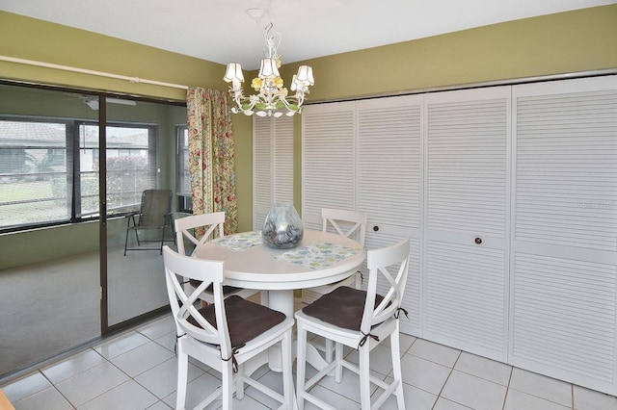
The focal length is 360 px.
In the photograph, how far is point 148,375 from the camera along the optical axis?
2424 mm

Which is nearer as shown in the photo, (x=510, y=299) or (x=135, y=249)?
(x=510, y=299)

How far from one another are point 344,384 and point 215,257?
117 centimetres

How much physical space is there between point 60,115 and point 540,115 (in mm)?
3727

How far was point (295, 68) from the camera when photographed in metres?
3.54

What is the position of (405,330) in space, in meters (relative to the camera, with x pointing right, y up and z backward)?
(0.82, -1.07, -3.05)

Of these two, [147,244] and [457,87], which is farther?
[147,244]

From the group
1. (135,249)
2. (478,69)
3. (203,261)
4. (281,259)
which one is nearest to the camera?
(203,261)

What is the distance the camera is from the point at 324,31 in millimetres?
2695

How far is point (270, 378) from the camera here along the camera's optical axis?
94.9 inches

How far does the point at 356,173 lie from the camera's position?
3.22 m

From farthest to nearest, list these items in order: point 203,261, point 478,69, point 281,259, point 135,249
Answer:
point 135,249 → point 478,69 → point 281,259 → point 203,261

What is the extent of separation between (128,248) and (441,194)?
8.80 feet

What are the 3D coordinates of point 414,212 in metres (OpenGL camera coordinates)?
(0.86, -0.06, -2.93)

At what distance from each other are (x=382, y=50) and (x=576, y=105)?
1.47 m

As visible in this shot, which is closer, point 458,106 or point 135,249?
point 458,106

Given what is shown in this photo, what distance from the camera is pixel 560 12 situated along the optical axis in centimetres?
230

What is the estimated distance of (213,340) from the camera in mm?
1726

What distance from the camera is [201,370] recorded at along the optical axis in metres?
2.49

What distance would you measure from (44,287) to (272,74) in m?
3.47

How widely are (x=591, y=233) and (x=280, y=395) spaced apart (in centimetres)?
216

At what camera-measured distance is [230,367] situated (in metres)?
1.72

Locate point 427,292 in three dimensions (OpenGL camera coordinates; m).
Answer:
(0.96, -0.71, -2.91)
